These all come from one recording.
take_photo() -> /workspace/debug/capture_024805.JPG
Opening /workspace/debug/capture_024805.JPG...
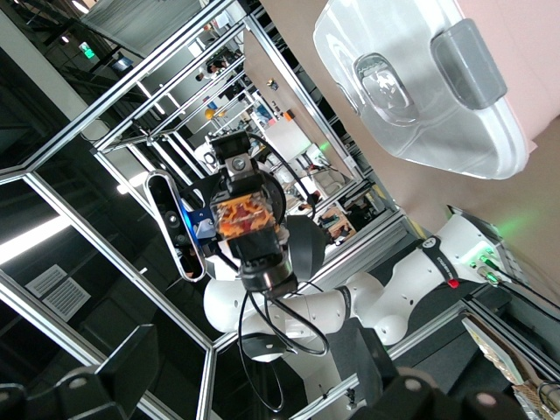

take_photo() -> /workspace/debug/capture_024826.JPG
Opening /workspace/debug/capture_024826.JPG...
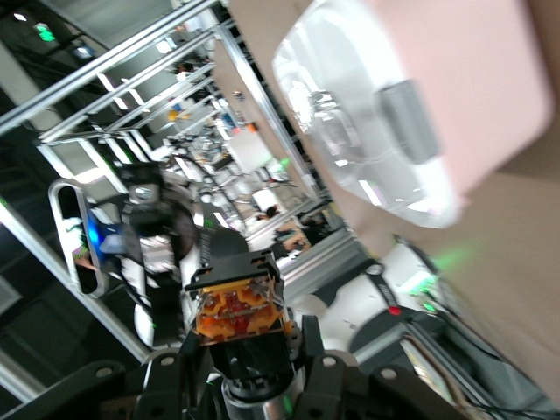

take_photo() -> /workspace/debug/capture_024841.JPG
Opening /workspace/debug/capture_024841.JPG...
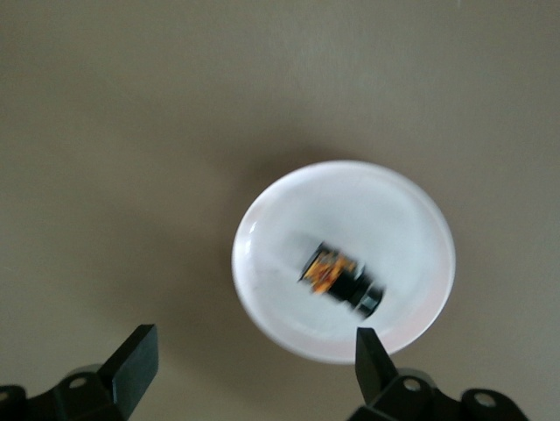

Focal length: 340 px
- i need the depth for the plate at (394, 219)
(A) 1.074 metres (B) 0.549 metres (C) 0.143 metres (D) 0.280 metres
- D
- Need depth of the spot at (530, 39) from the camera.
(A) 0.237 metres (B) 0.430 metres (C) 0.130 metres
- A
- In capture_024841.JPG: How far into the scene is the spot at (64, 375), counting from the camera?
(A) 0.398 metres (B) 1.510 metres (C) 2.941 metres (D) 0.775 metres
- A
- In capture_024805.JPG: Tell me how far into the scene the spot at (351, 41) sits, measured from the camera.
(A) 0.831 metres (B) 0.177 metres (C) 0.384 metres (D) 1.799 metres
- C
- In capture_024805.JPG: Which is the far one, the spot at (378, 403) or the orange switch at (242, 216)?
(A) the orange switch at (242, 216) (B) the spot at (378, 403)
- A
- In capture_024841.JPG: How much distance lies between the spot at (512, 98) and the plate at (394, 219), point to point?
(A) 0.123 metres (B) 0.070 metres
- A
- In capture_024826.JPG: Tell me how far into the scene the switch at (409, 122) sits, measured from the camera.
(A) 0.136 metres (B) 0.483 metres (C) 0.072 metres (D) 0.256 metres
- D
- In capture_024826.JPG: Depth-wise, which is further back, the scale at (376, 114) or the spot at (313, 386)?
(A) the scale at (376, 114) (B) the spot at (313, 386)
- A
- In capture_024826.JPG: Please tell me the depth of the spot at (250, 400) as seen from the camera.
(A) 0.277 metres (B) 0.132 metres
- B
